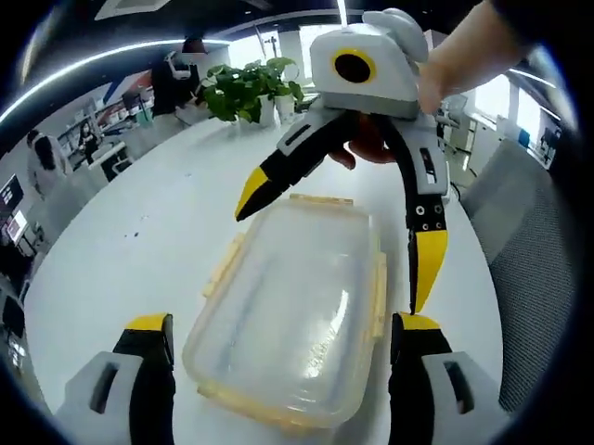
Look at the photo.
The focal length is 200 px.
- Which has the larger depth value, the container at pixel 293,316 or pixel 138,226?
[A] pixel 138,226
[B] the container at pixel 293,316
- [A] pixel 138,226
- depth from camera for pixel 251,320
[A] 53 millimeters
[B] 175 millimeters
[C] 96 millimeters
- [B] 175 millimeters
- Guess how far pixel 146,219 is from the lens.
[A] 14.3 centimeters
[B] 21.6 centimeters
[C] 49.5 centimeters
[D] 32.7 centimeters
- [D] 32.7 centimeters
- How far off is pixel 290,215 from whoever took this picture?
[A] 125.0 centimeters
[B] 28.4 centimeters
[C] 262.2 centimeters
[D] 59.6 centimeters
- [B] 28.4 centimeters
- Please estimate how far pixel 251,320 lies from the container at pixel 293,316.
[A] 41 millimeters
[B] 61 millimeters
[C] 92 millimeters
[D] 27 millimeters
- [A] 41 millimeters
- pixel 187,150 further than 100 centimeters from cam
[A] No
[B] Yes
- [A] No
